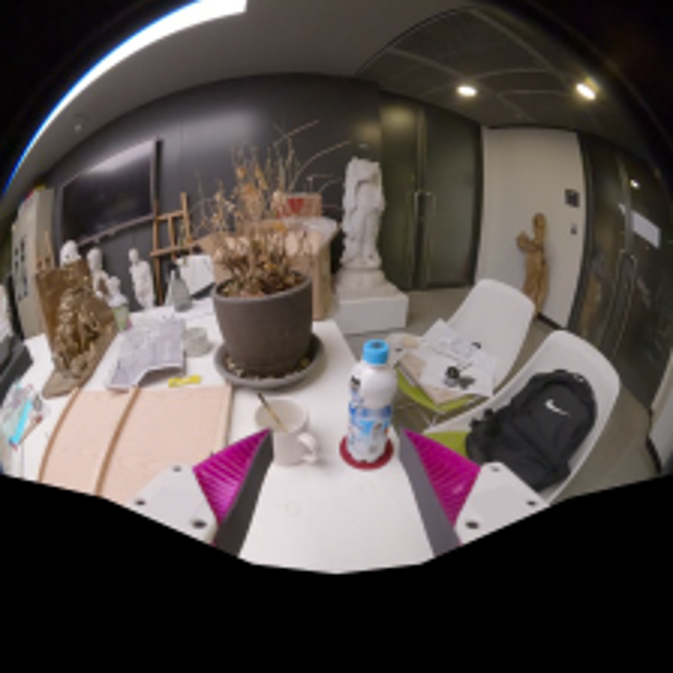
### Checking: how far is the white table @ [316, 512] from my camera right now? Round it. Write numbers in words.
Thirty-one centimetres

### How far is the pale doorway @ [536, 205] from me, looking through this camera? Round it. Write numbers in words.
Two hundred seventeen centimetres

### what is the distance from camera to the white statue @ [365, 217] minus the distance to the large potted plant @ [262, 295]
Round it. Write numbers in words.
One hundred fifty-six centimetres

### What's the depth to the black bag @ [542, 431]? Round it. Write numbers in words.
Fifty-one centimetres

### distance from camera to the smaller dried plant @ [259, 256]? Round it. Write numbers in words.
Fifty centimetres

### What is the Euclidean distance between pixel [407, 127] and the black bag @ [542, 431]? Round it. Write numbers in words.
Three hundred thirty centimetres

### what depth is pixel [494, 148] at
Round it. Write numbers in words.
Two hundred forty-three centimetres

